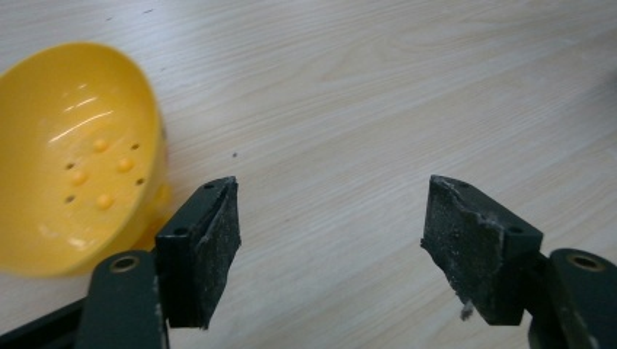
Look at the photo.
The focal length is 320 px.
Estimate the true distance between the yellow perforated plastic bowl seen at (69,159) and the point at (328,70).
18.4 cm
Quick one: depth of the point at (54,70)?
13.9 cm
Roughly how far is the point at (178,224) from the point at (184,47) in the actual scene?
24.0 cm
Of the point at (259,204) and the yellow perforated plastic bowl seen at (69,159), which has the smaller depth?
The yellow perforated plastic bowl seen at (69,159)
